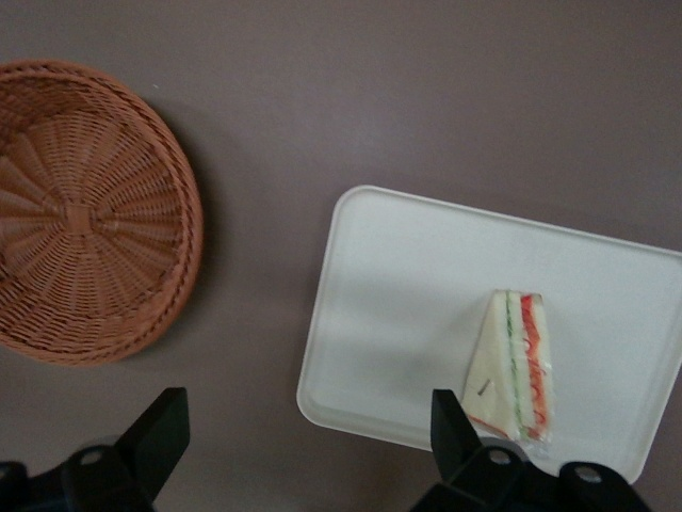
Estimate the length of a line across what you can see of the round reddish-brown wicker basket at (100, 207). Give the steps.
Real size ≈ 27.6 cm
Edge pixels: (101, 73), (101, 363)
Apparent size = 363 - 73 = 290 px
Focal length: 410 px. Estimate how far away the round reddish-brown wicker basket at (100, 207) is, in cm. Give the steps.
Depth = focal length · real size / apparent size = 410 · 27.6 / 290 = 39.0 cm
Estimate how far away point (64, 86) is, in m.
0.382
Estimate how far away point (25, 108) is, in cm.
40.7
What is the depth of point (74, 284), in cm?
44.6
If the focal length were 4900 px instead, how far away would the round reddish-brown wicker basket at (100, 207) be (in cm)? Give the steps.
Depth = focal length · real size / apparent size = 4900 · 27.6 / 290 = 466.3 cm
